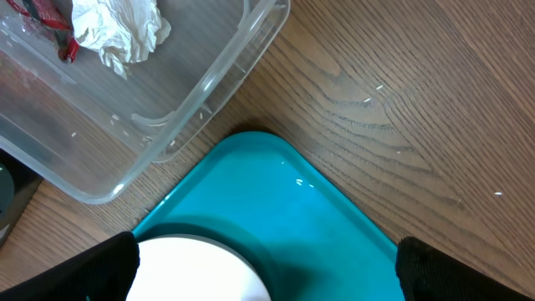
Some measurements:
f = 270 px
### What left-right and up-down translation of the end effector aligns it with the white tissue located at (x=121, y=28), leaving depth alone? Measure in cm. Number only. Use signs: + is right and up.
[-10.2, +6.7]

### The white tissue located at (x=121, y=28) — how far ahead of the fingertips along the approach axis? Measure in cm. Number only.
13.4

